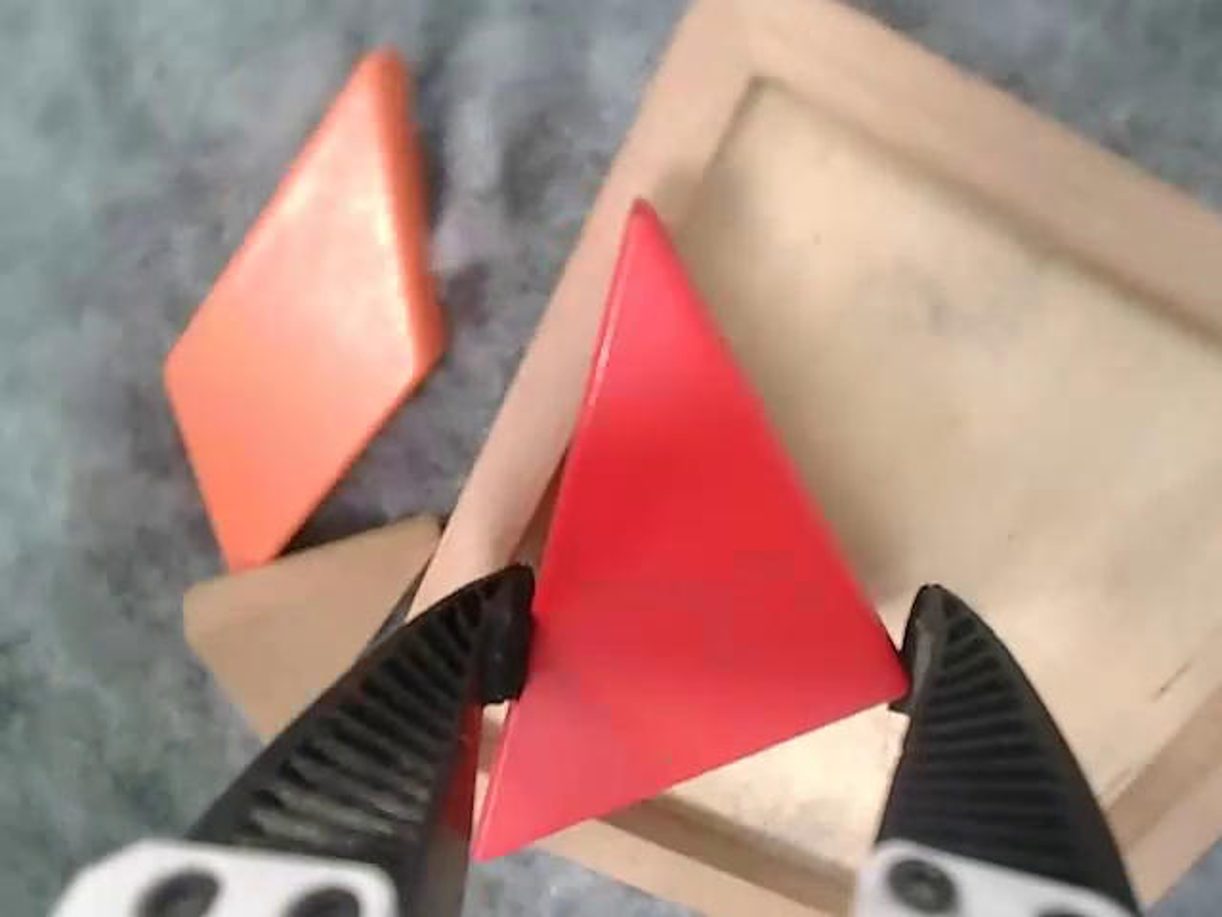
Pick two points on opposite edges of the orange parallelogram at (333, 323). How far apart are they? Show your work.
Physical span ≈ 2.7 cm
Edge pixels: (234, 258), (421, 381)
Apparent span = √((421 − 234)² + (381 − 258)²) = 224 px
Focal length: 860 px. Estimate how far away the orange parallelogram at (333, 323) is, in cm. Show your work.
Depth = focal length × physical span / apparent span = 860 × 2.7 / 224 = 10.4 cm
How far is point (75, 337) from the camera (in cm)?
12.0
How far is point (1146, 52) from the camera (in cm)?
10.2
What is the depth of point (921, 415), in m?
0.117
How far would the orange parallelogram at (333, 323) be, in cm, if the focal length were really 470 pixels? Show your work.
Depth = focal length × physical span / apparent span = 470 × 2.7 / 224 = 5.7 cm
